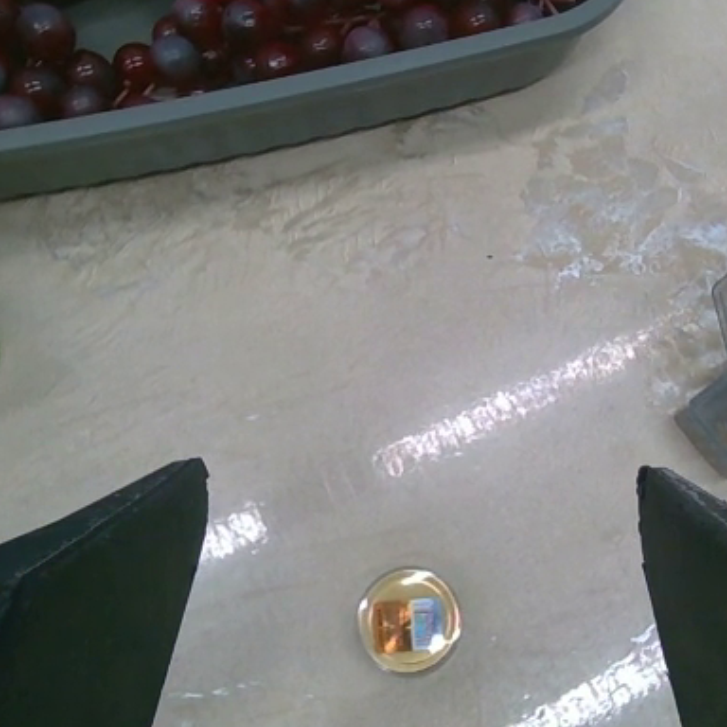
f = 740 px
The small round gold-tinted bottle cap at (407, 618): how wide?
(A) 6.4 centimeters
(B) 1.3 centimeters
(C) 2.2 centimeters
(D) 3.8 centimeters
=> D
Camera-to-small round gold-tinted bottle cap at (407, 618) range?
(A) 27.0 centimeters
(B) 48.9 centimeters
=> A
